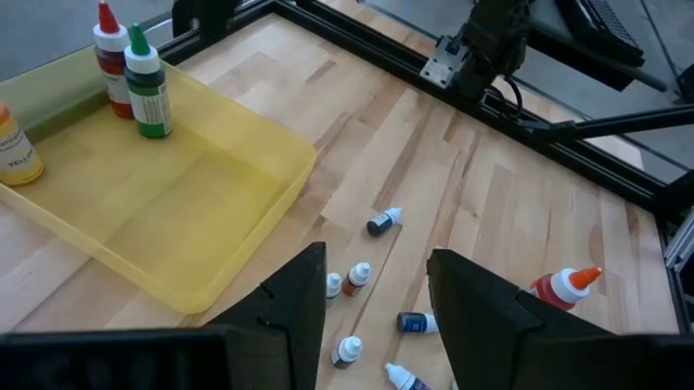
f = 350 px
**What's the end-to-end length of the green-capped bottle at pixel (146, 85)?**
around 116mm

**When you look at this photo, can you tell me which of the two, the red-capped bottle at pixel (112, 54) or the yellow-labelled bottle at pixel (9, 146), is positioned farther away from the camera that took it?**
the red-capped bottle

